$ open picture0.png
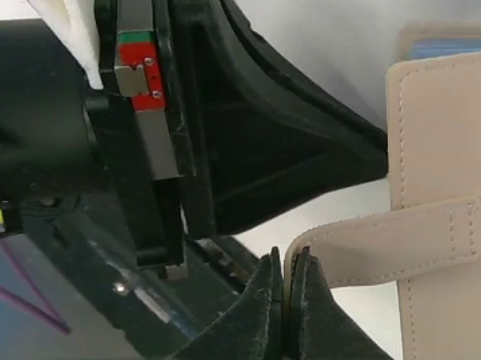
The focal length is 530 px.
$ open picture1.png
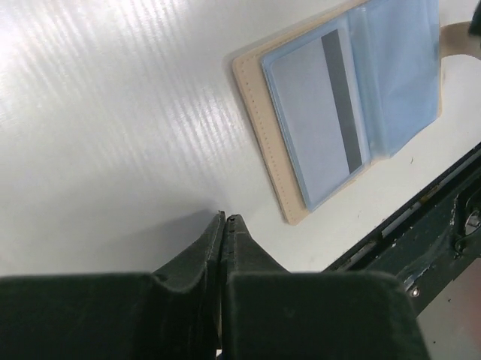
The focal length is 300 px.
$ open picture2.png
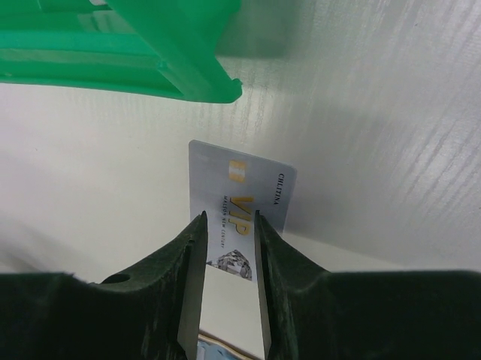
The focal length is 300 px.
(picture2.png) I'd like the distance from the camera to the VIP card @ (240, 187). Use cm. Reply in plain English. I'd say 14.6cm.
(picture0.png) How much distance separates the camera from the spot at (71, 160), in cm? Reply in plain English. 16.2cm, roughly.
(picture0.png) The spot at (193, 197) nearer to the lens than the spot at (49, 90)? no
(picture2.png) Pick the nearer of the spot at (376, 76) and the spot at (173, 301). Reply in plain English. It looks like the spot at (173, 301) is nearer.
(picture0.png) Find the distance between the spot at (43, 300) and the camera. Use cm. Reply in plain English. It's about 50.1cm away.
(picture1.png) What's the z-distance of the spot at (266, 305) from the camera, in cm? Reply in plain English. I'd estimate 3.2cm.
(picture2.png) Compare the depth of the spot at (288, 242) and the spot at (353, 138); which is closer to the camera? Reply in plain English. The closer one is the spot at (353, 138).
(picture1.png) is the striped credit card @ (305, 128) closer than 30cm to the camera yes
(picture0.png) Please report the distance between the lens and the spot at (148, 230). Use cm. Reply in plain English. Approximately 17.6cm.
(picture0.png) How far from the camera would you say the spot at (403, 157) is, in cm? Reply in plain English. 14.3cm or so.
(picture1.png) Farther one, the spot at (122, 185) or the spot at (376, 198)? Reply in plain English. Farther: the spot at (376, 198)
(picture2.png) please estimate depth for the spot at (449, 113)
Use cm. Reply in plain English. Maybe 9.7cm.
